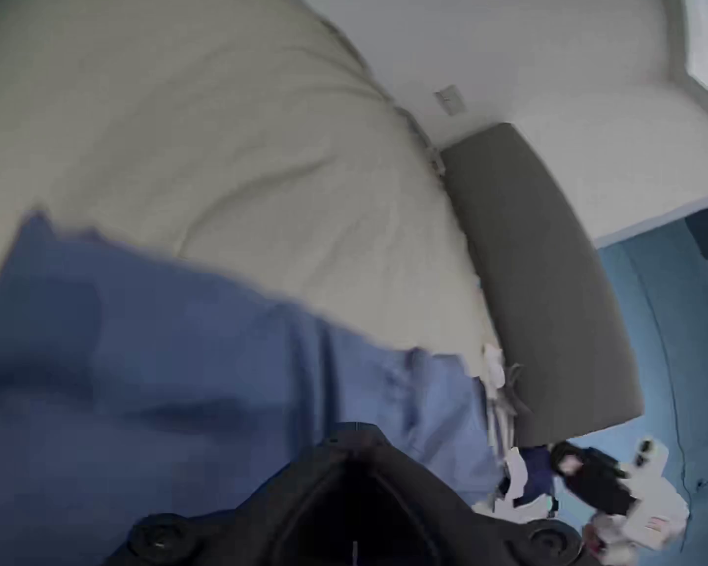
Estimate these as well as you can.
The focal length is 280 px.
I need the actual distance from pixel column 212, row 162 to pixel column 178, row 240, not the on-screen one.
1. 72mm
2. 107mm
1.
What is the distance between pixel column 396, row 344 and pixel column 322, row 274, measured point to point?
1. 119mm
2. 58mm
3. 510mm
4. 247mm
1.
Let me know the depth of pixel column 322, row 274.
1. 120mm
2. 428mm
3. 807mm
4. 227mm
4.
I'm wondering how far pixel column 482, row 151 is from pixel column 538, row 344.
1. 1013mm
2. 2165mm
1.
